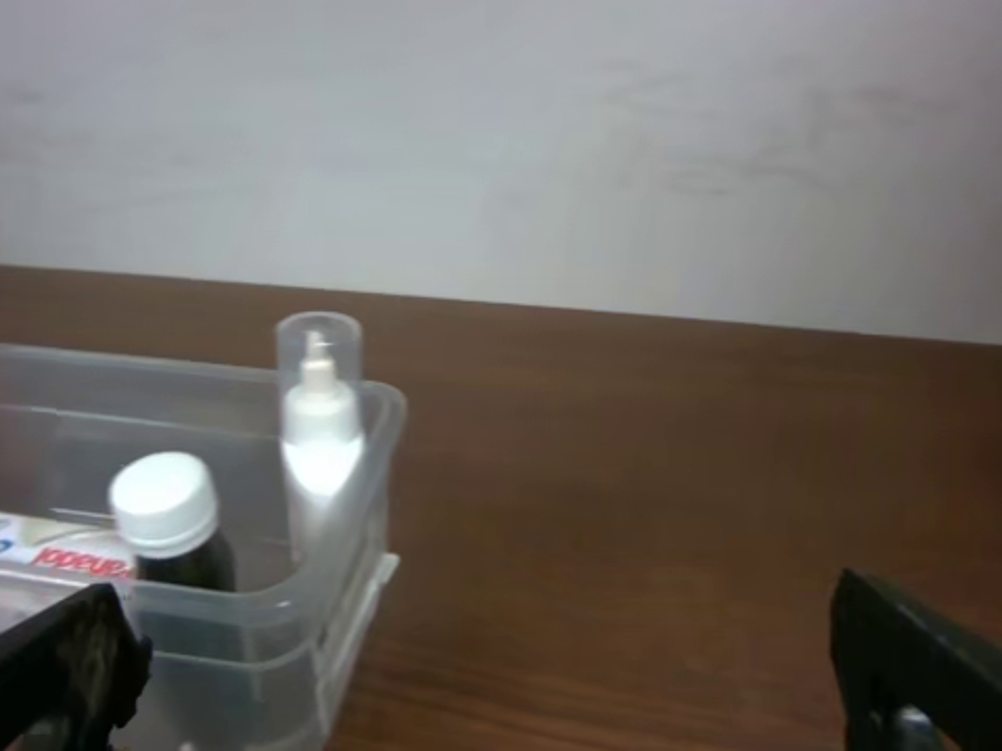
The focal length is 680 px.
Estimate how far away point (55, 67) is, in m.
0.609
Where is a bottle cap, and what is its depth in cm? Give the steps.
Position in the image: (162, 492)
Edge pixels: (150, 457), (179, 555)
Apparent span = √((179 − 150)² + (555 − 457)²) = 102 px
Physical span ≈ 3.4 cm
Depth = focal length × physical span ÷ apparent span = 680 × 3.4 ÷ 102 = 22.7 cm
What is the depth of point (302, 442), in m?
0.255
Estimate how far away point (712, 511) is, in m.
0.381
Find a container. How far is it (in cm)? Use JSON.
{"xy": [55, 415], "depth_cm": 34.0}
